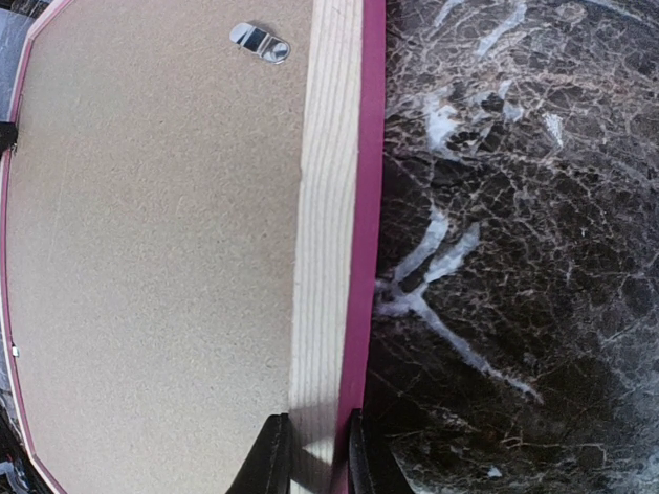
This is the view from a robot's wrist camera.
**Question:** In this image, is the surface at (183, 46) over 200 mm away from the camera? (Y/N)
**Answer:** N

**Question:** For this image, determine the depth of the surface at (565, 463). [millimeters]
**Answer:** 73 mm

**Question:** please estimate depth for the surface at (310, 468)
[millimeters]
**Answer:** 85 mm

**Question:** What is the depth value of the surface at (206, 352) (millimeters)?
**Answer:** 120 mm

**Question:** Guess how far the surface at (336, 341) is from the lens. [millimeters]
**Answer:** 82 mm

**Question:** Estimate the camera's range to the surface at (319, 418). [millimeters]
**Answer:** 84 mm

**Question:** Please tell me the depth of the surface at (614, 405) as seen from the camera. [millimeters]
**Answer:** 68 mm

